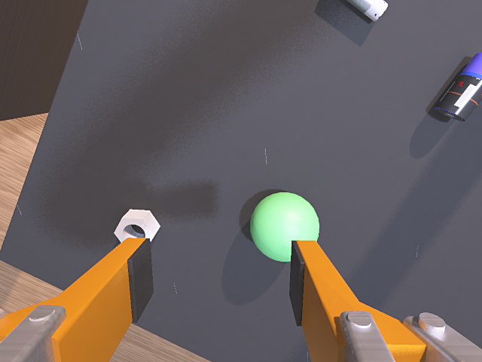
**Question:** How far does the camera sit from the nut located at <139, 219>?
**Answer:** 29.4 cm

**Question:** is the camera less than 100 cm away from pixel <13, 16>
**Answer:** Yes

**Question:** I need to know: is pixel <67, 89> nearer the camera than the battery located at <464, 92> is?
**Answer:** No

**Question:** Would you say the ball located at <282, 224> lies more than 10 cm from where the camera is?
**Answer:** Yes

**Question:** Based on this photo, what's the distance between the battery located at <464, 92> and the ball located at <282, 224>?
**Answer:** 18.7 cm

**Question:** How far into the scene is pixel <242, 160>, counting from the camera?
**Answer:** 28.7 cm

